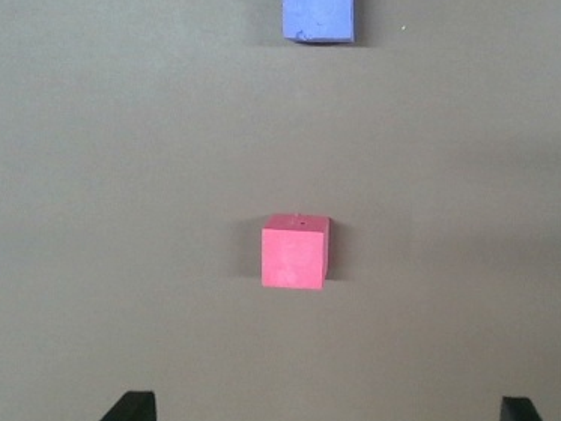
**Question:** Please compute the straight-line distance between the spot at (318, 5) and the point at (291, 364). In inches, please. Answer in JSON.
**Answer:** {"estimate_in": 15.1}

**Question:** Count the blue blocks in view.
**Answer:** One blue block

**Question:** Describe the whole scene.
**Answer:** A pink cube sits near the middle of a plain grey surface, with a blue block partly cut off at the top edge. Two dark gripper tips show at the bottom of the view, and soft shadows fall on either side of the pink cube.

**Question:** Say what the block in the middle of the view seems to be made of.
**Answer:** It looks like painted wood, though the paint makes it hard to be certain.

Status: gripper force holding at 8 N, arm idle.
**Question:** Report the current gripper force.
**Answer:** 8 N

